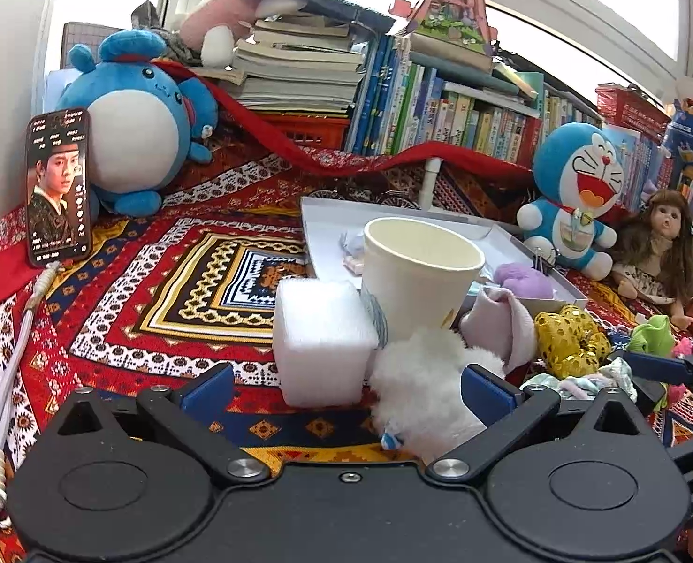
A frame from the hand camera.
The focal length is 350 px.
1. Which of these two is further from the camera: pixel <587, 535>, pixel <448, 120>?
Pixel <448, 120> is the more distant one.
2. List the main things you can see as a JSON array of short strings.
["paper cup", "white foam block", "fluffy white object", "phone", "blue round plush toy", "blue and white cat plush", "doll", "books", "white tray", "gold scrunchie", "patterned cloth"]
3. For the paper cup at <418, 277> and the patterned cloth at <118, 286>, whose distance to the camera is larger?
That would be the patterned cloth.
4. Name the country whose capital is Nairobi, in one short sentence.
Nairobi is the capital of Kenya.
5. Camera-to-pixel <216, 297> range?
Close to 27.7 cm.
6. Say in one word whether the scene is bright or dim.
Bright
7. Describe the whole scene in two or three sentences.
A surface covered with a colourful patterned cloth holds a pale cup, a white foam block, a fluffy white object and some fabric items near a black gripper. Behind them are a shallow white tray, plush toys, a doll and a phone with a lit screen. Stacks and rows of books fill the back, near the windows.
